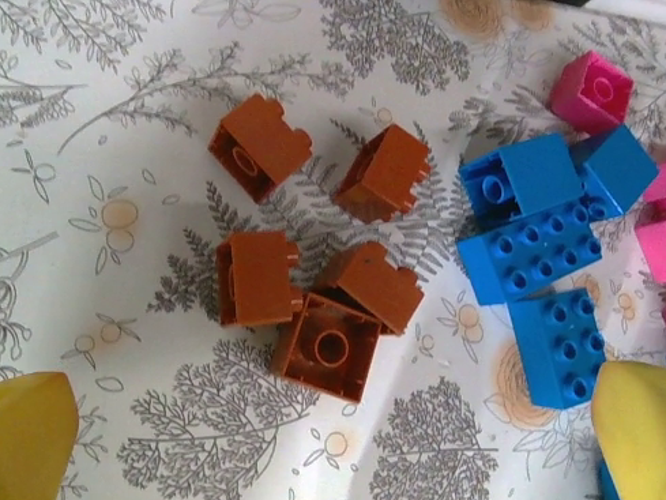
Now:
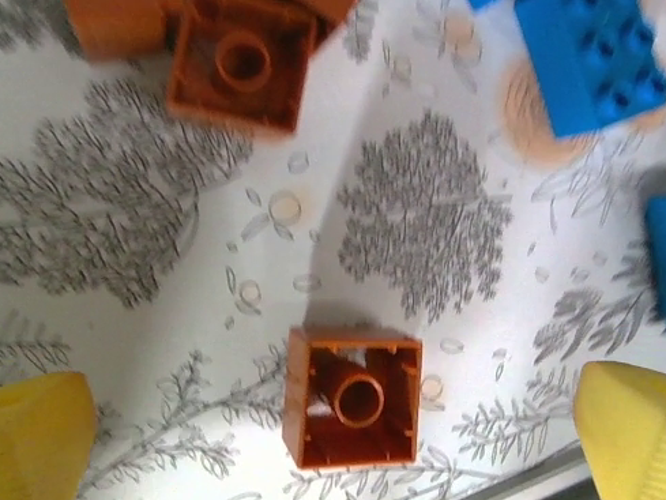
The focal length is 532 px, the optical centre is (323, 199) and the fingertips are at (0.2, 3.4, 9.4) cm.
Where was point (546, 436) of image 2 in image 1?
out of view
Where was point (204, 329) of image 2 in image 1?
out of view
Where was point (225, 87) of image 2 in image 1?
[317, 365]
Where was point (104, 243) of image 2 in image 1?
[208, 460]
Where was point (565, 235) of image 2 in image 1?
[537, 482]
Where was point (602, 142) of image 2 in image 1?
[567, 409]
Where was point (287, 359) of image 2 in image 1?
out of view
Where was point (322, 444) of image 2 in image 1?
out of view
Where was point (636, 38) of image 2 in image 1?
[592, 342]
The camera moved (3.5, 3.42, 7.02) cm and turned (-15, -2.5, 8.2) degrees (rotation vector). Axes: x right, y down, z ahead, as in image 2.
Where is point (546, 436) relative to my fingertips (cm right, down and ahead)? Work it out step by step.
In image 1: out of view, so can't triangulate
Depth by eye ≈ 17.5 cm
Right of the camera = (x − centre x) × depth / focal length = (546 − 323) × 17.5 / 532 = 7.3 cm
Down from the camera = (y − centre y) × depth / focal length = (436 − 199) × 17.5 / 532 = 7.8 cm
From the fingertips = (right, down, depth) − fingertips = (7.3, 7.8, 17.5) − (0.2, 3.4, 9.4) = (7.1, 4.4, 8.1) cm
Between the fingers? no
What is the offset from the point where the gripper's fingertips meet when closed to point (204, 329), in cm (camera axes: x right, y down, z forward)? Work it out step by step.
In image 1: out of view, so can't triangulate
Depth by eye ≈ 14.6 cm
Right of the camera = (x − centre x) × depth / focal length = (204 − 323) × 14.6 / 532 = -3.3 cm
Down from the camera = (y − centre y) × depth / focal length = (329 − 199) × 14.6 / 532 = 3.6 cm
From the fingertips = (right, down, depth) − fingertips = (-3.3, 3.6, 14.6) − (0.2, 3.4, 9.4) = (-3.5, 0.2, 5.2) cm
Between the fingers? no
